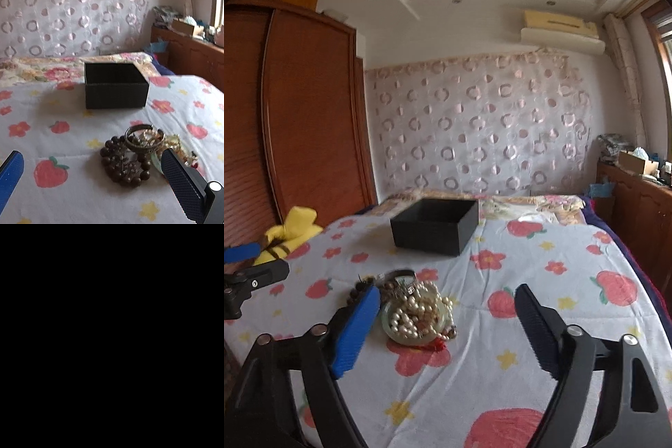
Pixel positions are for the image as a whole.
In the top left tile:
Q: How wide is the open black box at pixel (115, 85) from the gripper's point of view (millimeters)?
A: 125
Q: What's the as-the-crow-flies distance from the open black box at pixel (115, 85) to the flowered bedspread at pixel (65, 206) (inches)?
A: 8.8
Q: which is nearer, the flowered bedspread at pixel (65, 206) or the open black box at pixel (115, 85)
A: flowered bedspread
